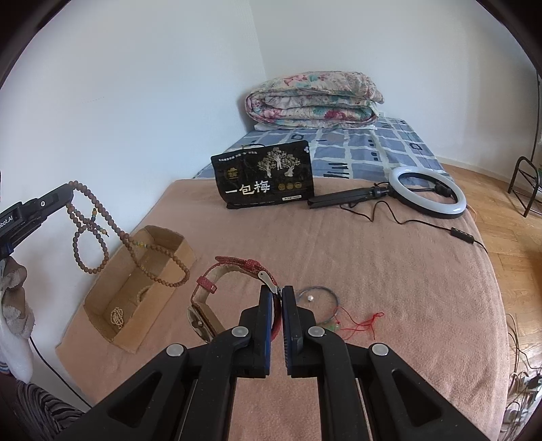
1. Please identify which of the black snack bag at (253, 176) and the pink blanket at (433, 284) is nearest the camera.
the pink blanket
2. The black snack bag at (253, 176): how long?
9.2in
